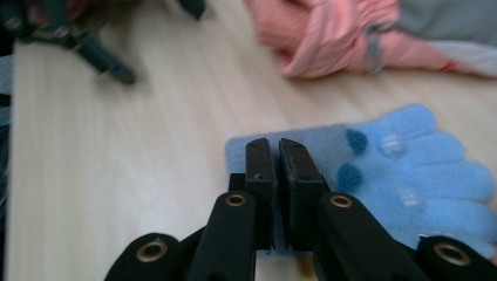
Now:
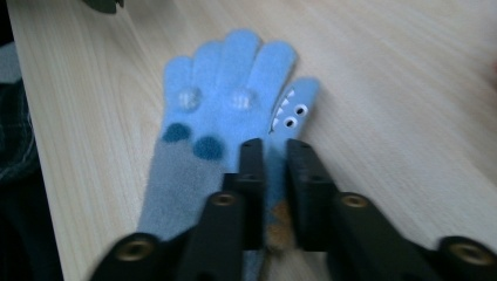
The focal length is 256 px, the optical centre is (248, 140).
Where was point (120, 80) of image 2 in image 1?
[114, 171]
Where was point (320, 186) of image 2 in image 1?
on the gripper
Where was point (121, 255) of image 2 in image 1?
on the gripper
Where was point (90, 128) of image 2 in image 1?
[73, 222]
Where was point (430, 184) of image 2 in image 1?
out of view
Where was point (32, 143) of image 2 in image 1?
[3, 201]
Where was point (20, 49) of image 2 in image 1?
[16, 112]
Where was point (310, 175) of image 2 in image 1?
on the gripper
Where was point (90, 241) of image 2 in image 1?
out of view
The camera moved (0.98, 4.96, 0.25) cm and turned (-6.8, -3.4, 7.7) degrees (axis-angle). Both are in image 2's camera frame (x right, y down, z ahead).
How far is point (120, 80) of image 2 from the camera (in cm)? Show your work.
Same point in image 1: (114, 171)
Lens distortion: small
Without the rotation = (114, 171) rotated by (6.8, 3.4, -7.7) degrees = (137, 156)
Parallax in y = 156 - 80 = 76 px
Pixels from centre = 156 - 140 = 16 px
Depth = (focal length · move down - pixels from centre · move ahead) / parallax = (256 · 4.96 - 16 · 0.25) / 76 = (1269.76 - 4) / 76 = 1265.76 / 76 = 16.7 cm
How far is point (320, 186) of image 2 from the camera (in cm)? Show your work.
Same point in image 1: it moves with the camera, so can't triangulate
Estimated depth ≈ 6.9 cm
